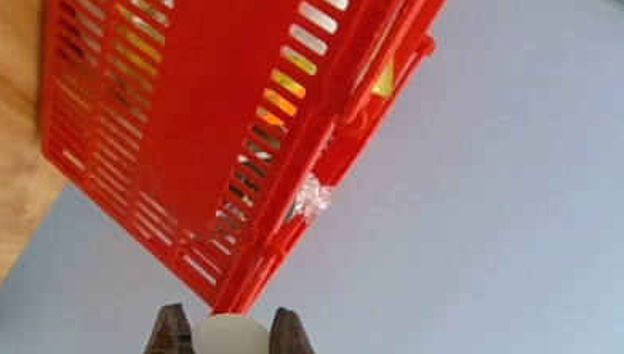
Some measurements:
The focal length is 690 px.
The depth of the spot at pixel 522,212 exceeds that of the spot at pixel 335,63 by 42.3 cm.
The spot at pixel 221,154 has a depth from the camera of 47.2 cm.
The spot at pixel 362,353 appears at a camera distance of 76.9 cm.
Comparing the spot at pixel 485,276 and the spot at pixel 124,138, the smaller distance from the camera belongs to the spot at pixel 124,138.
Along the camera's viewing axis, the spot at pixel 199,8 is 41.2 cm out.
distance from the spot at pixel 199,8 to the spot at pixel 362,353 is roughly 47.9 cm
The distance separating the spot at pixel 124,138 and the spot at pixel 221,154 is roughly 10.2 cm.
